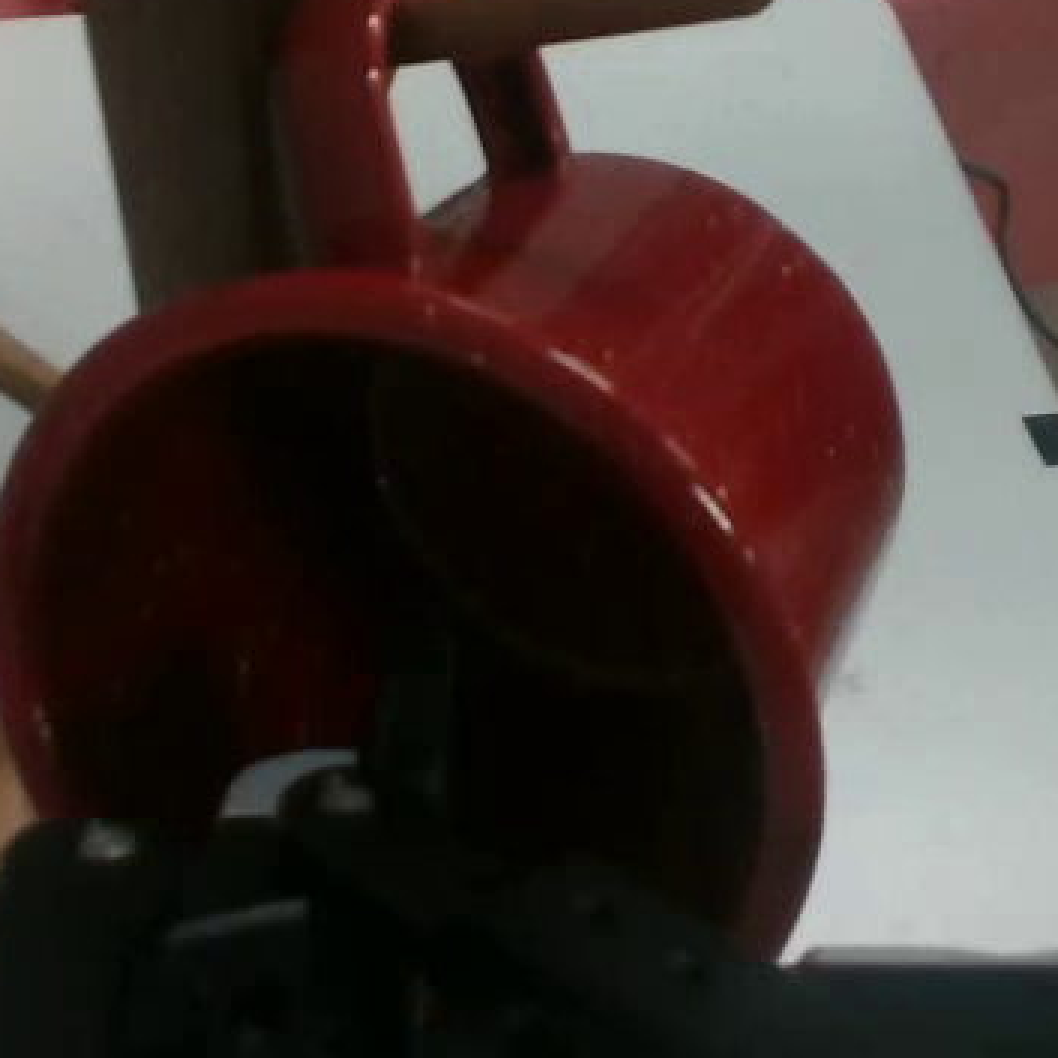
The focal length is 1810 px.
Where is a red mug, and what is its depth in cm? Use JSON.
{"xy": [265, 517], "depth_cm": 25.5}
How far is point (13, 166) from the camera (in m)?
0.580
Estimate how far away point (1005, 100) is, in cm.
114.8
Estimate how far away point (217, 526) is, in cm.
24.7
